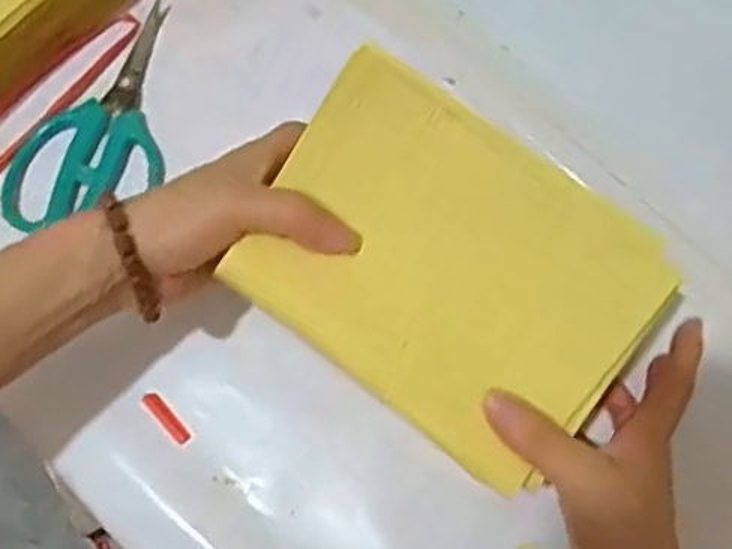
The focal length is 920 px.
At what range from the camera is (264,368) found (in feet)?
1.587

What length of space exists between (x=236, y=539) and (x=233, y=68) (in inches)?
10.47

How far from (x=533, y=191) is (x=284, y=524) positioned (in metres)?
0.211

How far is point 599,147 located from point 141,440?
0.307 meters

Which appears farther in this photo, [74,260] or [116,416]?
[116,416]

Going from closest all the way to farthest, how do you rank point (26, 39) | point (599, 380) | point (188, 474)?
point (599, 380), point (188, 474), point (26, 39)

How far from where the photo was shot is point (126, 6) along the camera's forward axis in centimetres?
54.5

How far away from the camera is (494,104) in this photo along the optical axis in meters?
0.530

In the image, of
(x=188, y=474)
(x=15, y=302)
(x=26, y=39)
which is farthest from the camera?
(x=26, y=39)

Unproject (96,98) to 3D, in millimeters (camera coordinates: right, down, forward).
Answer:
(-156, -102, 525)

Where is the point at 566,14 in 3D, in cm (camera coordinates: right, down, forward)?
(12.0, -15.6, 55.1)

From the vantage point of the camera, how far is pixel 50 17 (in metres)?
0.518

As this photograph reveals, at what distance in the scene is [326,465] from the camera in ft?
1.557

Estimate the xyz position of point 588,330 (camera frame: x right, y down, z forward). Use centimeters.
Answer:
(9.6, 2.4, 39.6)

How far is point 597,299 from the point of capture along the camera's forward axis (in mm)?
395

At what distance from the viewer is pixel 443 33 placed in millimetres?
539

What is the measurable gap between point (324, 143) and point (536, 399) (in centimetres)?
14.5

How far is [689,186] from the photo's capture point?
54.3cm

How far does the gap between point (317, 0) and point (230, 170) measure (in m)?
0.187

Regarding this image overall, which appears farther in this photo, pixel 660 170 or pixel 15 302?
pixel 660 170

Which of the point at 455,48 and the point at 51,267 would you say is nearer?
the point at 51,267

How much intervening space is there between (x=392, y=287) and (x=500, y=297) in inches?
1.86

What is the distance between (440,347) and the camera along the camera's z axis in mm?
405
